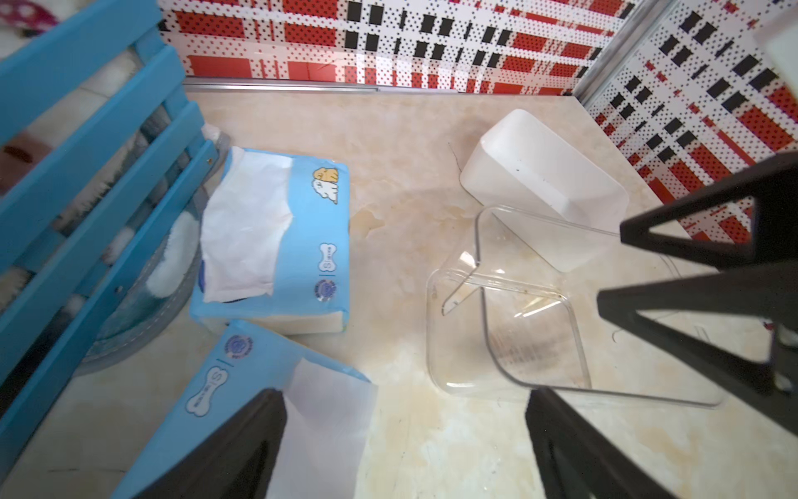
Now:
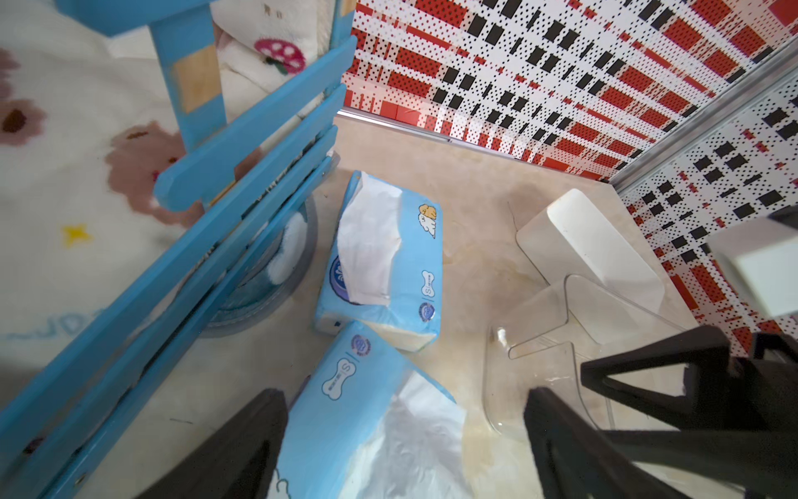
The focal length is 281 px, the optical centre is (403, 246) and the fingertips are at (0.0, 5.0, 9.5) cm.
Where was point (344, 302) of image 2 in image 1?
[213, 304]
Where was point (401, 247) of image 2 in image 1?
[292, 224]
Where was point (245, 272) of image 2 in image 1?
[119, 293]
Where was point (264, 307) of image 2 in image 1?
[151, 325]
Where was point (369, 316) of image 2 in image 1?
[255, 310]
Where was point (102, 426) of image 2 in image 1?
out of view
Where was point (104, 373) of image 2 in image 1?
out of view
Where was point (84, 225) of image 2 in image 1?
out of view
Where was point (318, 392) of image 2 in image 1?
[181, 412]
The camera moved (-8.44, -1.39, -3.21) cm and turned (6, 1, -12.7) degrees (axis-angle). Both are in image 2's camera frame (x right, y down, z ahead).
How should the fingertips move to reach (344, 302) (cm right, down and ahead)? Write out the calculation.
In image 1: (213, 304)
Lens distortion: small
Without the rotation = (213, 304) rotated by (-6, -1, 12.7) degrees = (190, 290)
Shift in x = 190 - 344 = -154 px
Pixels from centre = 190 - 403 = -213 px
Depth = (focal length * move right - pixels from centre * move ahead) / shift = (281 * (-8.44) - (-213) * (-3.21)) / (-154) = (-2371.64 - 683.73) / (-154) = -3055.37 / (-154) = 19.8 cm
Right of the camera ≈ -4.1 cm
Down from the camera ≈ 3.7 cm
From the fingertips = (right, down, depth) - fingertips = (-4.1, 3.7, 19.8) - (0.0, 5.0, 9.5) = (-4.1, -1.3, 10.3) cm
Between the fingers? no
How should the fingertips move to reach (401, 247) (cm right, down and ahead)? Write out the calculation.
In image 1: (292, 224)
Lens distortion: small
Without the rotation = (292, 224) rotated by (-6, -1, 12.7) degrees = (291, 229)
Shift in x = 291 - 401 = -110 px
Pixels from centre = 291 - 403 = -112 px
Depth = (focal length * move right - pixels from centre * move ahead) / shift = (281 * (-8.44) - (-112) * (-3.21)) / (-110) = (-2371.64 - 359.52) / (-110) = -2731.16 / (-110) = 24.8 cm
Right of the camera = (x - centre x) * depth / focal length = (401 - 403) * 24.8 / 281 = -0.2 cm
Down from the camera = (y - centre y) * depth / focal length = (247 - 246) * 24.8 / 281 = 0.1 cm
From the fingertips = (right, down, depth) - fingertips = (-0.2, 0.1, 24.8) - (0.0, 5.0, 9.5) = (-0.2, -4.9, 15.3) cm
Between the fingers? no
